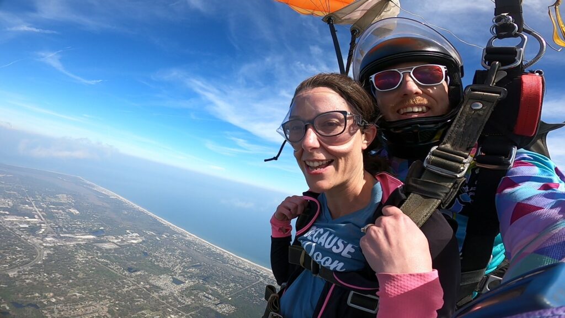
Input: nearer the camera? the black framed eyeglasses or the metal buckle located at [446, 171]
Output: the metal buckle
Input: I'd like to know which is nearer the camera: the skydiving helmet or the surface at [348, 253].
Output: the surface at [348, 253]
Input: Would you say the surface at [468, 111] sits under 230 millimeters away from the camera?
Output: no
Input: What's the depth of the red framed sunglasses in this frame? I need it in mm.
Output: 602 millimeters
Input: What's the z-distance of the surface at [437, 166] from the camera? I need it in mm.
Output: 448 millimeters
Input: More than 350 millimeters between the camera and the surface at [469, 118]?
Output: yes
